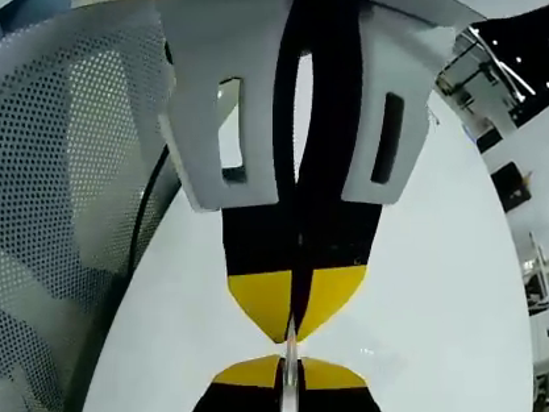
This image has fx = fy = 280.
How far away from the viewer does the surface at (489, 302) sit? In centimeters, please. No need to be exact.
48
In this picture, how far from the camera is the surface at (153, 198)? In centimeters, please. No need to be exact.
24
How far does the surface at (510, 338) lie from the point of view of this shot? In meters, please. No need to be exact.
0.48
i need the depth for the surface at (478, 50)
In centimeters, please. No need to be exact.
336
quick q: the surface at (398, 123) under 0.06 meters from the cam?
no
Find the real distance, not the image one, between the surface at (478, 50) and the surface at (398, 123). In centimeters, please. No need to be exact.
559
